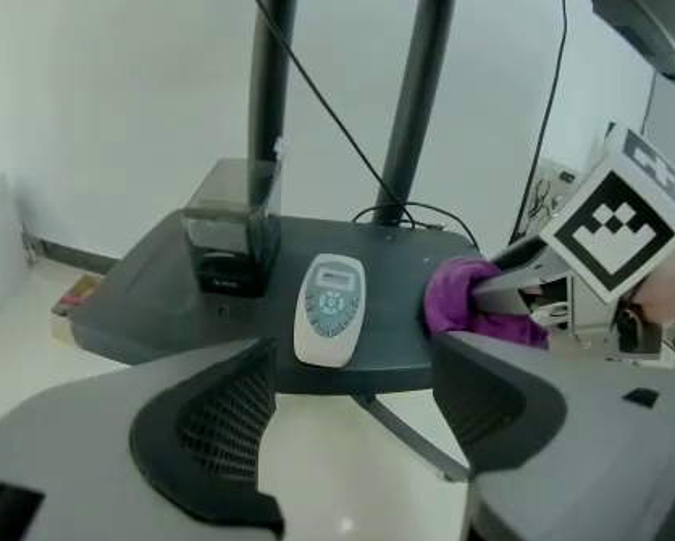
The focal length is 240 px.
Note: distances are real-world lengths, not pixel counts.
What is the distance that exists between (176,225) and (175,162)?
0.58m

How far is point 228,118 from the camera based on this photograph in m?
0.59

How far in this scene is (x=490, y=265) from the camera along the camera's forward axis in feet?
0.71

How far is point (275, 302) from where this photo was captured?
0.24 meters

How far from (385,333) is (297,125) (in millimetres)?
648

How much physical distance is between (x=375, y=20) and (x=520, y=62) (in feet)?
1.56

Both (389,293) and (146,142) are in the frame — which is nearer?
(389,293)

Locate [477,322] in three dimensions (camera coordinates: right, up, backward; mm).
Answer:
(130, -53, -213)

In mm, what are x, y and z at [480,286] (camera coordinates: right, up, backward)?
(130, -19, -205)

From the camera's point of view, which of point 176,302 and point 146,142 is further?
point 146,142

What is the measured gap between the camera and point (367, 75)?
1.741 feet

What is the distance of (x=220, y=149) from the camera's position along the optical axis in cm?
65.3

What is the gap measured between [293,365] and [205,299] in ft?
0.36

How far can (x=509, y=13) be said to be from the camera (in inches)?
14.14

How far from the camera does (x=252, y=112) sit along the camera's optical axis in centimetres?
26.8

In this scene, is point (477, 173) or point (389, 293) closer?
point (389, 293)

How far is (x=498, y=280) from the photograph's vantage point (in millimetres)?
187

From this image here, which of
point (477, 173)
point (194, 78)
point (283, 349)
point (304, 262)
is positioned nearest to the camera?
point (283, 349)

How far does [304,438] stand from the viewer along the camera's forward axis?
49.0 centimetres

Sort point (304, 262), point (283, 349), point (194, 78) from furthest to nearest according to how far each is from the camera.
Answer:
point (194, 78) > point (304, 262) > point (283, 349)

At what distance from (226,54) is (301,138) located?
0.33 meters

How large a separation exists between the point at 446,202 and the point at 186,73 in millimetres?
934

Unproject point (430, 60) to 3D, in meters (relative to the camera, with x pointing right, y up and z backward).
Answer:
(0.116, 0.260, -0.220)
